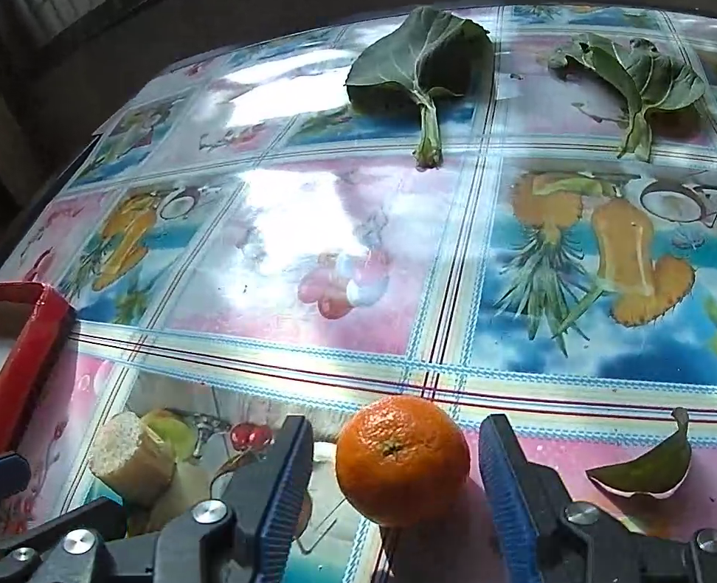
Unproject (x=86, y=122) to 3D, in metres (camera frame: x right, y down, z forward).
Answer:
(-1.036, -0.646, 1.411)

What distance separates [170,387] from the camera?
0.584 ft

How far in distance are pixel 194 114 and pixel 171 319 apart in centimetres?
25.5

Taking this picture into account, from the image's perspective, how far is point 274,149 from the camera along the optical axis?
28.6cm

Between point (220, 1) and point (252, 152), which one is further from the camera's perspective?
point (220, 1)

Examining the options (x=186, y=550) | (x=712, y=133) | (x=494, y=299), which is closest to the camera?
(x=186, y=550)

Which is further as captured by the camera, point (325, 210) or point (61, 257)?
point (61, 257)

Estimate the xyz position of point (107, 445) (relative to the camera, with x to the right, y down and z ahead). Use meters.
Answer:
(-0.094, 0.055, 0.143)

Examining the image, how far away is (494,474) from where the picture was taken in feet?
0.31

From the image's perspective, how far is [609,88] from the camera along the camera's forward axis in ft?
0.77

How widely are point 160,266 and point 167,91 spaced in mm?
313

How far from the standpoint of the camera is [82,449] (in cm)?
17.1

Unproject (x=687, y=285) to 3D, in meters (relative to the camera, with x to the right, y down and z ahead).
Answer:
(0.122, -0.004, 0.138)

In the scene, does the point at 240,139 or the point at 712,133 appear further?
the point at 240,139

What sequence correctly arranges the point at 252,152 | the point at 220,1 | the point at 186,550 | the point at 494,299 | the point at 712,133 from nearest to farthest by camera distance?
the point at 186,550 → the point at 494,299 → the point at 712,133 → the point at 252,152 → the point at 220,1

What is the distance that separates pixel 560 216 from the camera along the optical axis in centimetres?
17.7

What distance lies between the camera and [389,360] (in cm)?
15.6

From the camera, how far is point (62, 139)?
1.49 m

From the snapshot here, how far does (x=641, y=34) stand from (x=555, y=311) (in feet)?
0.86

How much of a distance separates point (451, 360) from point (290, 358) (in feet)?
0.20

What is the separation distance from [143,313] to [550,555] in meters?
0.21

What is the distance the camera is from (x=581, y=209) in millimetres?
177

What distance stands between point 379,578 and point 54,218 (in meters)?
0.41
